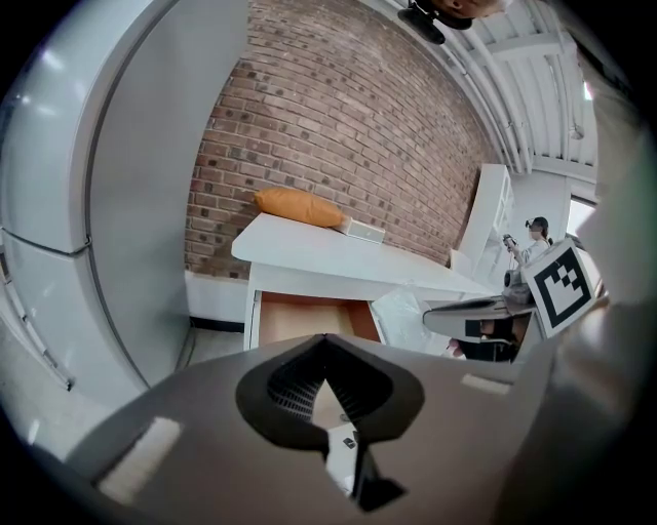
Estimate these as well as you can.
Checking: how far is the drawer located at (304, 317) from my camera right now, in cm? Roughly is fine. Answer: 41
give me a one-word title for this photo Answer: workspace
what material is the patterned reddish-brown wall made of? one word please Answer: brick
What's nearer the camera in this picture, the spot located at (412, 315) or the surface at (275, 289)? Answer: spot located at (412, 315)
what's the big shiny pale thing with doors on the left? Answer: it looks like a refrigerator.
